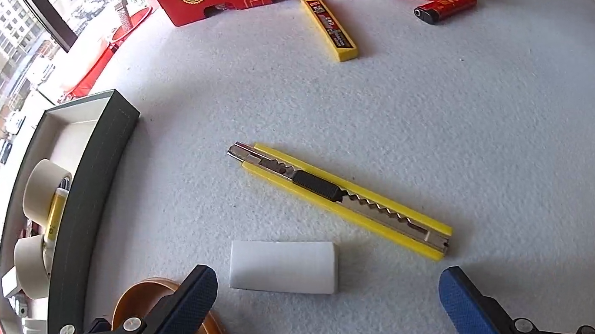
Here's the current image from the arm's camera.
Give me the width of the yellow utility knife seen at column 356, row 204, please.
It measures about 0.016 m.
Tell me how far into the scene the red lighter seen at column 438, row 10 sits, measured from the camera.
Around 0.167 m.
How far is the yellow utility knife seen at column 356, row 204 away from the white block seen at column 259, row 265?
Roughly 0.053 m.
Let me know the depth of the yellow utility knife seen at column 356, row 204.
Depth: 0.122 m.
